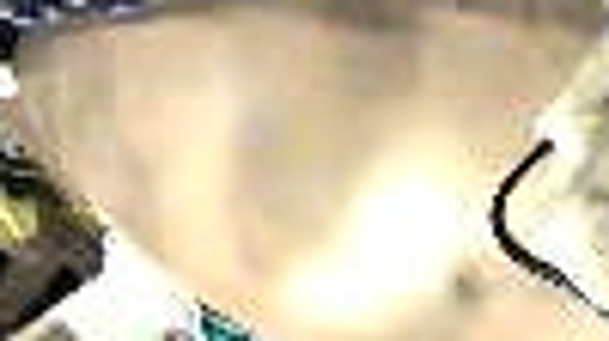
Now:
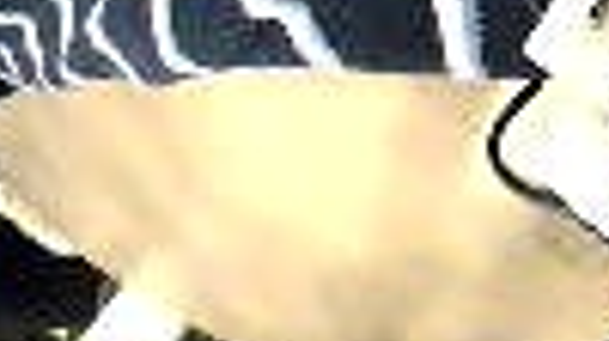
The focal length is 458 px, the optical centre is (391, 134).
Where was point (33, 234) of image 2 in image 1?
out of view
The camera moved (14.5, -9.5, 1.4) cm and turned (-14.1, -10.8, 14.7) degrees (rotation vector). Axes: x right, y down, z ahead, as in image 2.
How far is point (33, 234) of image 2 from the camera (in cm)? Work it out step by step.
Same point in image 1: out of view, so can't triangulate
Depth by eye ≈ 130.4 cm
